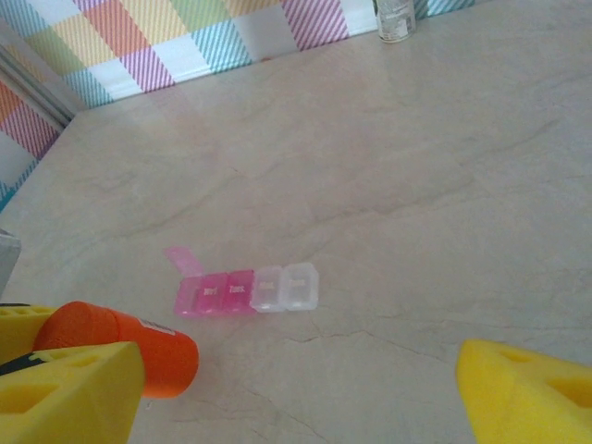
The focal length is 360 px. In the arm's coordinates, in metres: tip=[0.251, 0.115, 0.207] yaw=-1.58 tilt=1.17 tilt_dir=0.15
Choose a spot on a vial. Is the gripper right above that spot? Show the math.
Vial: pixel (169, 361)
Where the gripper would land: below the picture
Offset right in the picture: about -0.154 m
Offset up in the picture: about 0.061 m
Picture right, in the arm's axes = (cos(yaw), sin(yaw)) = (cos(-1.58), sin(-1.58)) = (-0.009, -1.000)
Picture up, in the arm's axes = (-sin(yaw), cos(yaw)) = (1.000, -0.009)
Move = offset right * picture right + offset up * picture up = -0.154 * (-0.009, -1.000) + 0.061 * (1.000, -0.009) = (0.062, 0.153) m
Target = tip + move = (0.251, 0.115) + (0.062, 0.153) = (0.313, 0.268) m
Length of the move = sqrt(0.062^2 + 0.153^2) = 0.165 m
Lined up (within 0.02 m)? 0.165 >= 0.02, so no
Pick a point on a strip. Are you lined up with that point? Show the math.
Strip: pixel (245, 291)
Where the gripper would land: below the picture
Offset right in the picture: about -0.113 m
Offset up in the picture: about 0.129 m
Picture right, in the arm's axes = (cos(yaw), sin(yaw)) = (cos(-1.58), sin(-1.58)) = (-0.009, -1.000)
Picture up, in the arm's axes = (-sin(yaw), cos(yaw)) = (1.000, -0.009)
Move = offset right * picture right + offset up * picture up = -0.113 * (-0.009, -1.000) + 0.129 * (1.000, -0.009) = (0.130, 0.112) m
Target = tip + move = (0.251, 0.115) + (0.130, 0.112) = (0.381, 0.227) m
Length of the move = sqrt(0.130^2 + 0.112^2) = 0.172 m
Lined up (within 0.02 m)? 0.172 >= 0.02, so no
